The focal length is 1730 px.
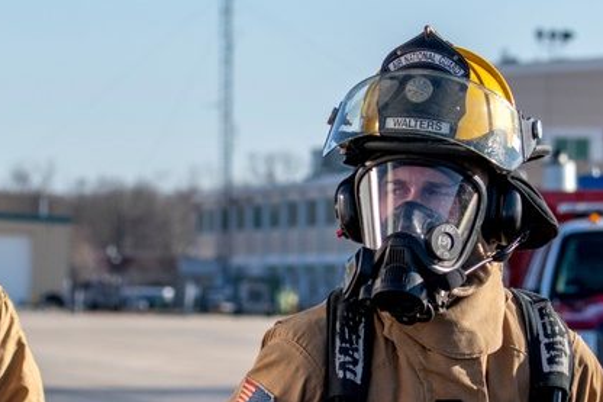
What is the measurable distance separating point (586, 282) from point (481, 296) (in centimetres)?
938

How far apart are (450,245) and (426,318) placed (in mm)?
144

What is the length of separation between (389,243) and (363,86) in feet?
1.30

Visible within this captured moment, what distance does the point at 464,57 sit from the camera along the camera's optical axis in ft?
11.7

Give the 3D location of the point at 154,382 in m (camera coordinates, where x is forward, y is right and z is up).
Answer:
(29.51, -2.51, -3.09)

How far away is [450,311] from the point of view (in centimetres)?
331

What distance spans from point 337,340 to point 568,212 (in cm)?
1100

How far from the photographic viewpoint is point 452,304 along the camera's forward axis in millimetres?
3319

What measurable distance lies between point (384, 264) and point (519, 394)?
0.39 m

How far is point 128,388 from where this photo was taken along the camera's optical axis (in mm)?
27717

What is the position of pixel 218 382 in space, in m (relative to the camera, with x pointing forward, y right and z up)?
(29.84, -1.44, -3.13)

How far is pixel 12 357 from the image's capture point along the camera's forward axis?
467cm

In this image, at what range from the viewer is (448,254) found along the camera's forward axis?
3263 mm

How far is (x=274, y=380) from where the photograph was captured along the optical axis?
129 inches

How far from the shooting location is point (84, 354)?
128 ft

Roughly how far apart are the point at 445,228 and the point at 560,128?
204 feet

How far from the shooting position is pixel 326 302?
3371 millimetres

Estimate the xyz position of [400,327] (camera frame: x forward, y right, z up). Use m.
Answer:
(3.32, 0.19, -0.24)
